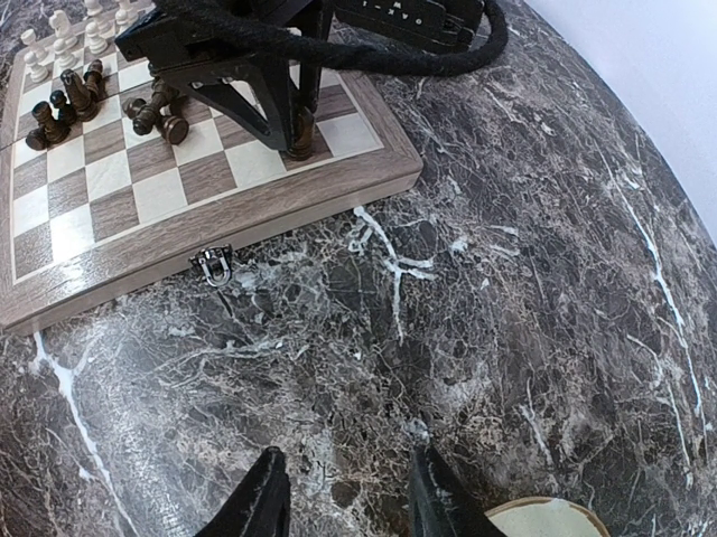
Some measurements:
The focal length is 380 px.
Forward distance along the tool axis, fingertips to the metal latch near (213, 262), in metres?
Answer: 0.133m
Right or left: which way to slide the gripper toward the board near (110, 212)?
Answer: left
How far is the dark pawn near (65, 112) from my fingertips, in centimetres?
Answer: 27.8cm
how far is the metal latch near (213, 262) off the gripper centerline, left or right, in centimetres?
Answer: left 7.9cm
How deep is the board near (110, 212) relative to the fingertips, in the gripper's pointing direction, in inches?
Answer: 5.1in
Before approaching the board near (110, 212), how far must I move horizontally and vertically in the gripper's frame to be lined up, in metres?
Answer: left 0.142m, then up 0.033m
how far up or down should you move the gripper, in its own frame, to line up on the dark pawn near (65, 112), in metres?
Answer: up 0.099m
